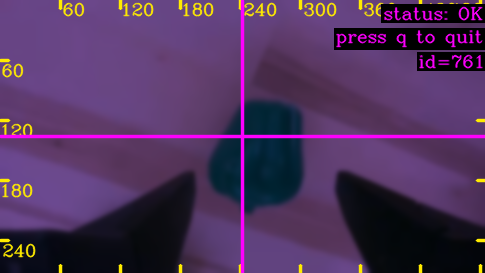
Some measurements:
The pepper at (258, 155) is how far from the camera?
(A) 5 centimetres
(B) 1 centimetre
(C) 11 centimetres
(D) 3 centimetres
(C) 11 centimetres
